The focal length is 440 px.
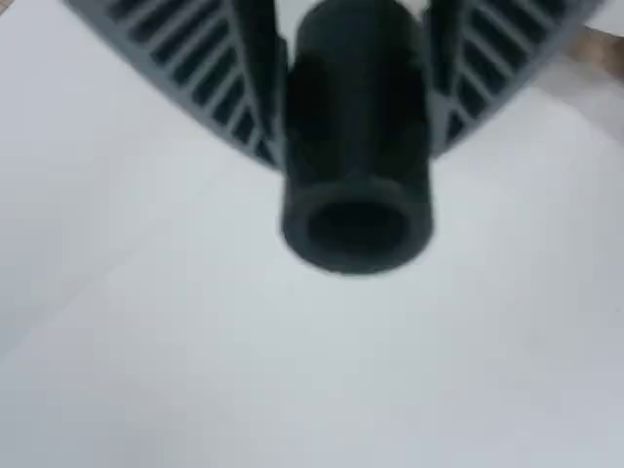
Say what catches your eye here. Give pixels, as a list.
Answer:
- matte black sleeve (357, 210)

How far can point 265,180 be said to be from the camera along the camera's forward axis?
23.9 cm

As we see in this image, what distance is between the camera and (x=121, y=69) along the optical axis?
22.1 centimetres

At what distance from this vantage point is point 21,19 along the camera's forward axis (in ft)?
0.697
